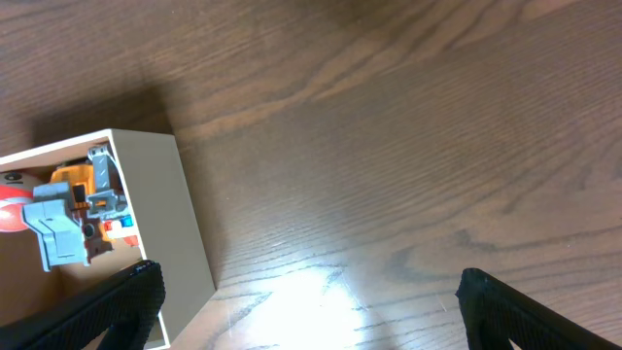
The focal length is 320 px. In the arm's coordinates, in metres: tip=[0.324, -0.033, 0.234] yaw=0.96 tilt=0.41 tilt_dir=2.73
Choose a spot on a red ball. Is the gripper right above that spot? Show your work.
Red ball: at (17, 184)
Spot straight below the gripper: (328, 200)
Offset right in the picture ≈ -0.292 m
Offset up in the picture ≈ 0.018 m
Picture right, in the arm's axes = (cos(yaw), sin(yaw)) = (cos(0.96), sin(0.96)) = (0.574, 0.819)
Picture up, in the arm's axes = (-sin(yaw), cos(yaw)) = (-0.819, 0.574)
Move = offset right × picture right + offset up × picture up = -0.292 × (0.574, 0.819) + 0.018 × (-0.819, 0.574) = (-0.182, -0.229) m
New position = tip + move = (0.324, -0.033) + (-0.182, -0.229) = (0.142, -0.262) m
Length of the move = √((-0.182)² + (-0.229)²) = 0.293 m
Lined up (within 0.02 m)? 0.293 ≥ 0.02, so no
